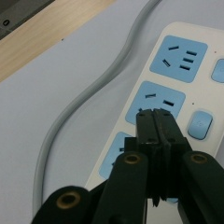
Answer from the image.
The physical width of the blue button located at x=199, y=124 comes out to 12mm.
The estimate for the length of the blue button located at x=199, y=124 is 18mm.
